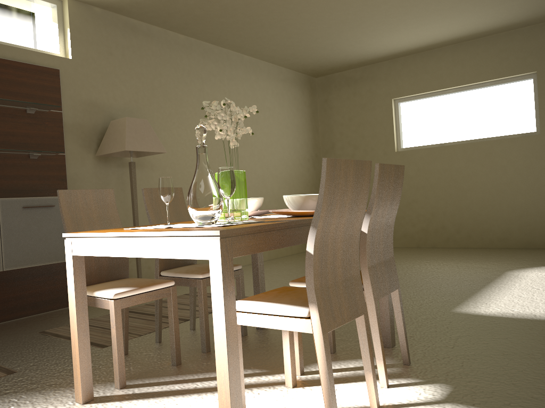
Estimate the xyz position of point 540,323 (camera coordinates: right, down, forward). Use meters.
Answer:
(1.68, 0.75, 2.96)

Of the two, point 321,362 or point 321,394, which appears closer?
point 321,362

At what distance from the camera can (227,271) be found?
63.8 inches

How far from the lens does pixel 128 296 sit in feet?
7.88

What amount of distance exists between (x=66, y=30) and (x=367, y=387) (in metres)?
4.40

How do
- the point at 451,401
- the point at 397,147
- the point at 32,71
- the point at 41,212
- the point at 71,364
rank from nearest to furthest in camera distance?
the point at 451,401 → the point at 71,364 → the point at 41,212 → the point at 32,71 → the point at 397,147

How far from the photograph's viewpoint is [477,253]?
6.35 m

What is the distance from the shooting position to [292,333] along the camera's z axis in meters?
2.22

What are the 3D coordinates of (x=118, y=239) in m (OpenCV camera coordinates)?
(-0.64, 0.15, 1.95)

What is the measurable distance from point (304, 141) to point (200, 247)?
643 centimetres

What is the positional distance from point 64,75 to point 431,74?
5.15 m

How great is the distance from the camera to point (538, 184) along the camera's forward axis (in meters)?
6.33

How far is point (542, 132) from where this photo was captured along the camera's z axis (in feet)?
20.6

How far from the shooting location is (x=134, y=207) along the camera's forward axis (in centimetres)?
473

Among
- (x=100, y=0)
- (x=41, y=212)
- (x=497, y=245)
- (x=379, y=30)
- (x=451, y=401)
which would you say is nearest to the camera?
(x=451, y=401)

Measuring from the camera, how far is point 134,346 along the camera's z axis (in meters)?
3.04

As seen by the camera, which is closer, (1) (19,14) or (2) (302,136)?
(1) (19,14)

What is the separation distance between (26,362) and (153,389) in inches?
41.8

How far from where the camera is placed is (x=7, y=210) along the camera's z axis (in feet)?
12.2

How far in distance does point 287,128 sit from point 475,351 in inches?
215

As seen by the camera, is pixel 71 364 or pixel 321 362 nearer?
pixel 321 362

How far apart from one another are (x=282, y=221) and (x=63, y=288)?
3.21 m

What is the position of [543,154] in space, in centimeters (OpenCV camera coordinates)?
(361, -66, 628)
